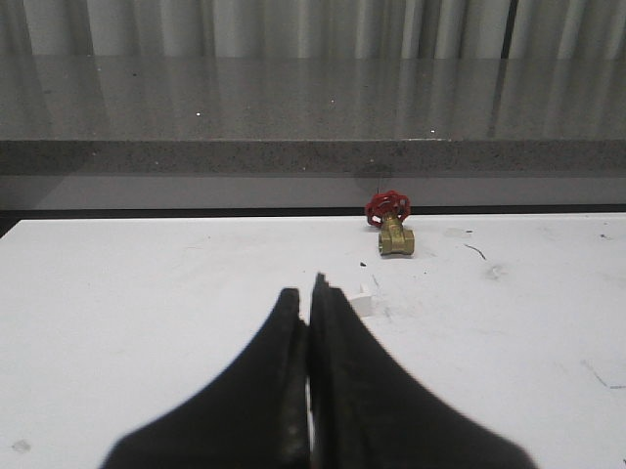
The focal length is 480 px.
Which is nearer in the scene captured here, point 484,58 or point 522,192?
point 522,192

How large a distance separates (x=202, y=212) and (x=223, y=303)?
19.1 centimetres

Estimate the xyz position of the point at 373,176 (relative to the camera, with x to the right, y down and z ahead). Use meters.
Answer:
(0.070, -0.043, 0.567)

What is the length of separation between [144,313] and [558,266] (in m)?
0.396

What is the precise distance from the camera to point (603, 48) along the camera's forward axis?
1.149m

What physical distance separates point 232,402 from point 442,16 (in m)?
1.173

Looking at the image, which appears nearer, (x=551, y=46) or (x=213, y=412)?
(x=213, y=412)

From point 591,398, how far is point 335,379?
1.073 ft

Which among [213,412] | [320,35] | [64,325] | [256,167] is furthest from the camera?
[320,35]

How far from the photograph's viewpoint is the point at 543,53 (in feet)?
3.782

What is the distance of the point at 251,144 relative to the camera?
0.541 metres

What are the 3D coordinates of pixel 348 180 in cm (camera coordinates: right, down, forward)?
(4.1, -3.9, 56.9)

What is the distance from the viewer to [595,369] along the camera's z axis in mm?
353

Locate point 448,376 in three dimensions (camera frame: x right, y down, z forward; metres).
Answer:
(0.097, 0.118, 0.347)

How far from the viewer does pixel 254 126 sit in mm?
590

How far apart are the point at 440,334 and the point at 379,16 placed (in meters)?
0.905

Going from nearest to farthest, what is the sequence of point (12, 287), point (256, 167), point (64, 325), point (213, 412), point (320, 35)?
1. point (213, 412)
2. point (64, 325)
3. point (12, 287)
4. point (256, 167)
5. point (320, 35)

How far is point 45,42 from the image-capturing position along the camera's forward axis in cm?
109.1

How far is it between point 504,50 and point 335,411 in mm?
1237

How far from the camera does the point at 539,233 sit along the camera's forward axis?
54.7 cm

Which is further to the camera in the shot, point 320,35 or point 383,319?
point 320,35

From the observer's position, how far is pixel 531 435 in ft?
0.994

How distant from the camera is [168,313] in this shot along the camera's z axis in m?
0.408
